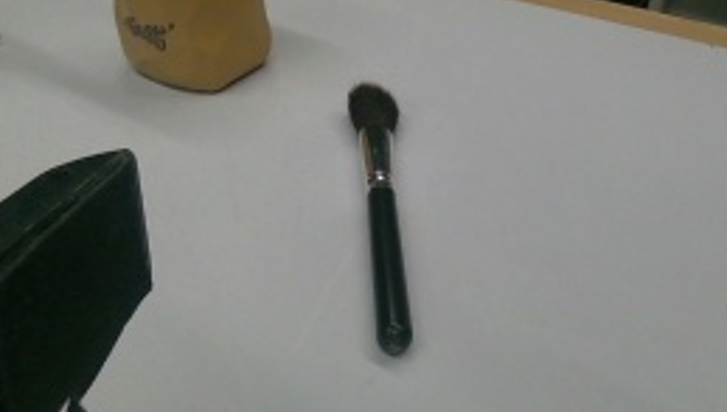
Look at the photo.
Operator: Now determine: the powder brush at (380, 228) or the spot at pixel (332, 121), which is farther from the camera?
Robot: The spot at pixel (332, 121).
Operator: Now find how far the powder brush at (380, 228) is from the spot at pixel (110, 295). Give it in cm. Roughly is fine. Write numbers in words.
Robot: Sixteen centimetres.
Operator: Is the spot at pixel (251, 379) or the spot at pixel (484, 130) the nearer one?
Robot: The spot at pixel (251, 379).
Operator: delta depth the spot at pixel (545, 295) vs the spot at pixel (110, 295)? Give it in cm. Roughly is fine. Write numbers in words.
Robot: Fourteen centimetres.
Operator: What is the range offset of the spot at pixel (94, 149) behind the spot at pixel (91, 270)? Give it in cm. Roughly is fine. Write numbers in words.
Robot: Twenty-one centimetres.
